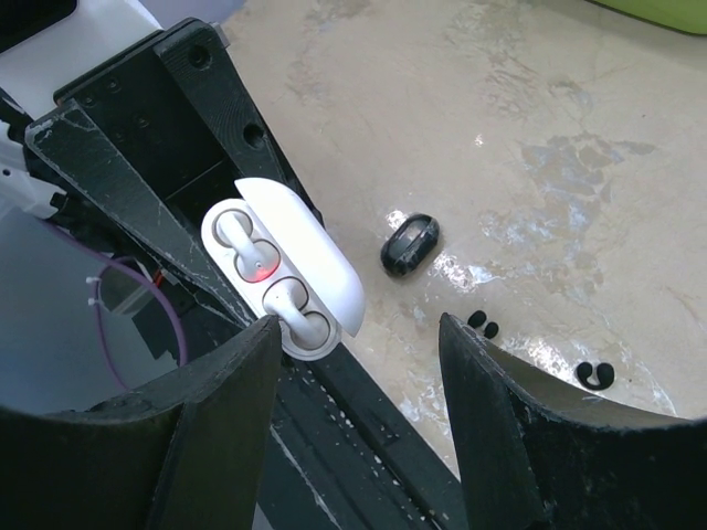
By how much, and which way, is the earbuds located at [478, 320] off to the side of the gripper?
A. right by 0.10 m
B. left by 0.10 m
A

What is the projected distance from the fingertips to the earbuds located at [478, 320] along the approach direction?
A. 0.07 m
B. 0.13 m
B

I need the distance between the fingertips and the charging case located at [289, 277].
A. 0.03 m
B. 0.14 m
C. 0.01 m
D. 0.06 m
A

